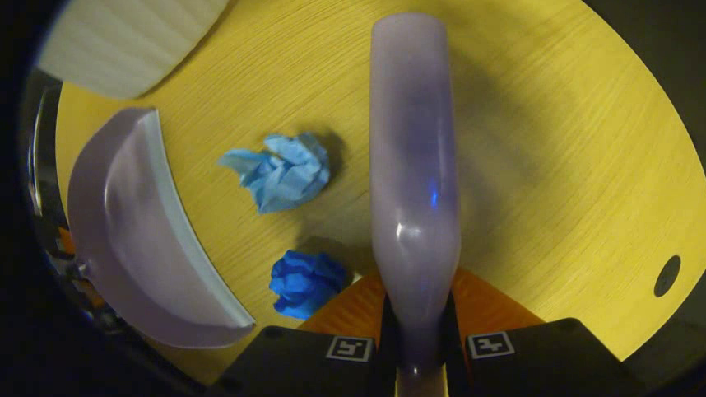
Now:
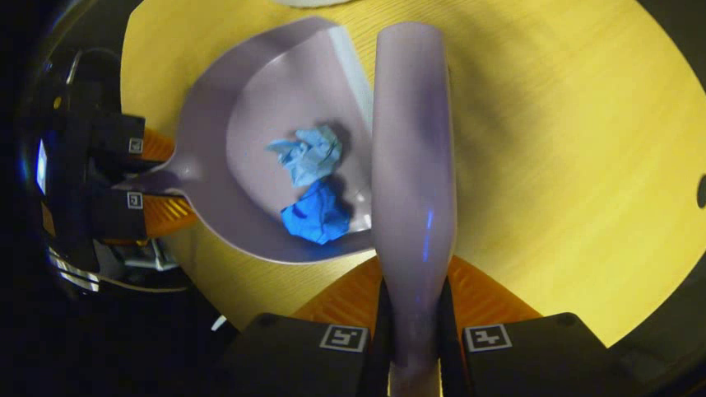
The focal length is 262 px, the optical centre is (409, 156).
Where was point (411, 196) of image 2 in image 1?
moved
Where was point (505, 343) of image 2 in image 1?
on the gripper
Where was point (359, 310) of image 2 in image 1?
on the gripper
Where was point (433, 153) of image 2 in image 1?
moved
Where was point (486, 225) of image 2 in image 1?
hidden
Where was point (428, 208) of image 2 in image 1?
moved
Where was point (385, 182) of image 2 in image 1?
moved
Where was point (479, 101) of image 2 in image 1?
[335, 196]
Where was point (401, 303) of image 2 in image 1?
on the gripper
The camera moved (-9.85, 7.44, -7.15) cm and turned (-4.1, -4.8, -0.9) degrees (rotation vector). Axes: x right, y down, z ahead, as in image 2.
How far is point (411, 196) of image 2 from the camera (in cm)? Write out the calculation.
Same point in image 1: it moved, so can't triangulate
Estimated depth ≈ 9.7 cm
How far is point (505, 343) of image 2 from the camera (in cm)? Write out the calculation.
Same point in image 1: it moves with the camera, so can't triangulate
Estimated depth ≈ 5.8 cm
